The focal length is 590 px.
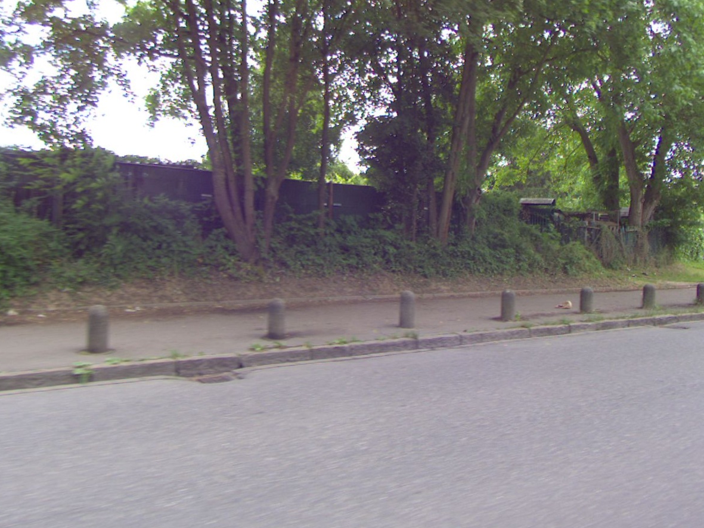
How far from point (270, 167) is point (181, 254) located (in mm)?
2838

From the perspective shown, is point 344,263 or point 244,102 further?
point 344,263

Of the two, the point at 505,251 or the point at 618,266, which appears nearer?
the point at 505,251

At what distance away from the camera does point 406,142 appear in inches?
592

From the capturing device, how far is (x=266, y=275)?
12.5 meters

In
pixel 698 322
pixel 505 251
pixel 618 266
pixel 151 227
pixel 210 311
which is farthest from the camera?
pixel 618 266

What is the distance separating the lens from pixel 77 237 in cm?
1125

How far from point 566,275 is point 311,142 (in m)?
9.24

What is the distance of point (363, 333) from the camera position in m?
8.66

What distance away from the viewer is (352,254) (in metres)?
14.0

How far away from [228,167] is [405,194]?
243 inches

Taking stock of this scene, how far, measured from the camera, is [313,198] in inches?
611

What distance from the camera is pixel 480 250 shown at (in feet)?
55.9

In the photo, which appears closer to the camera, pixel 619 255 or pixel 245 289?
pixel 245 289

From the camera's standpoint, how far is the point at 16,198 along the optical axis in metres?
10.8

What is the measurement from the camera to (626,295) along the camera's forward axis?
637 inches

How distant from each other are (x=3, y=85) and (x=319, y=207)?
307 inches

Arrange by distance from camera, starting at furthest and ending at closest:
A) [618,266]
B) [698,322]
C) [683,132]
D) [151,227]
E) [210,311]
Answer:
1. [618,266]
2. [683,132]
3. [698,322]
4. [151,227]
5. [210,311]

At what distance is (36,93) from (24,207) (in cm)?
457

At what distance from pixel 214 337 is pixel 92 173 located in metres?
5.48

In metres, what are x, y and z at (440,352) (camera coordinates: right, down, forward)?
(1.19, 1.17, 8.33)

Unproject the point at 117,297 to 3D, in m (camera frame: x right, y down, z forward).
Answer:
(-4.21, 0.57, 10.17)

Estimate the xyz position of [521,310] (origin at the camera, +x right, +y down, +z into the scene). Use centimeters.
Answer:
(333, 87, 1210)
